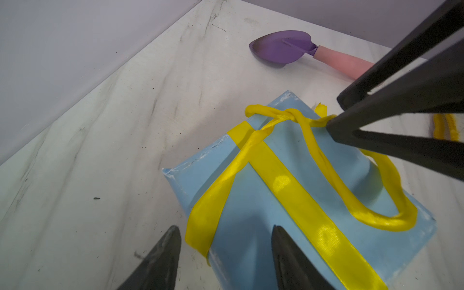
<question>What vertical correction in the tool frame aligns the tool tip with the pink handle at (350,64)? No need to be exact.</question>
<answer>Shift 0.08m up.</answer>
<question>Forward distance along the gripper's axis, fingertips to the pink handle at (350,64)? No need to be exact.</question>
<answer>That'd be 0.20m.</answer>
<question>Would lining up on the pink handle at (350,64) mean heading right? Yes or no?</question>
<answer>Yes.</answer>
